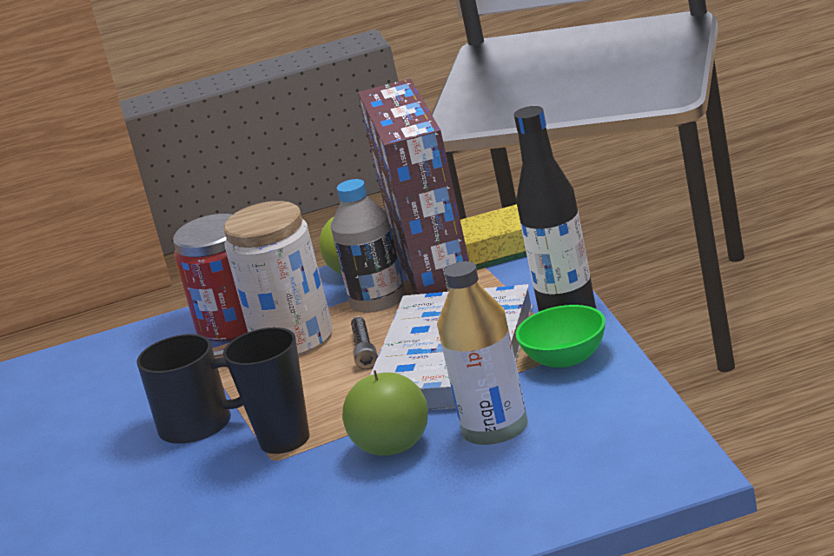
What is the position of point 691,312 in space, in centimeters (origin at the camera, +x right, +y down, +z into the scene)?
(46.3, 5.8, 352.8)

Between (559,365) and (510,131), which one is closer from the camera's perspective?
(559,365)

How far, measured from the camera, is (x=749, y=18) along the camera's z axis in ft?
15.40

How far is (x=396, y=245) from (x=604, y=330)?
0.37 metres

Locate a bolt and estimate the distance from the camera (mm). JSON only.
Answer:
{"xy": [362, 345], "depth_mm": 2169}

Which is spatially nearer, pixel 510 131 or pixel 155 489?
pixel 155 489

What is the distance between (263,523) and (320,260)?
2.09m

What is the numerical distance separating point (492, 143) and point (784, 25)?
160.6cm

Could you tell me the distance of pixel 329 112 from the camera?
4152 millimetres

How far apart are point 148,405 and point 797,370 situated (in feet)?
4.58

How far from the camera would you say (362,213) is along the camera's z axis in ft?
7.38

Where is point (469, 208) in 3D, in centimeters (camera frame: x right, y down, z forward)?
(10.3, -13.5, 408.7)

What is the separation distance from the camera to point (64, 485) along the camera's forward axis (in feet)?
6.85

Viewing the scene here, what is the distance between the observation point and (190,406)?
82.47 inches

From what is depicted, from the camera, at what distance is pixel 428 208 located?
7.286 ft

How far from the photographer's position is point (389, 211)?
7.674ft

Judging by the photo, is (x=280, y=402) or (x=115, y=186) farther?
(x=115, y=186)

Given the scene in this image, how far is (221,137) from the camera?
13.508 ft
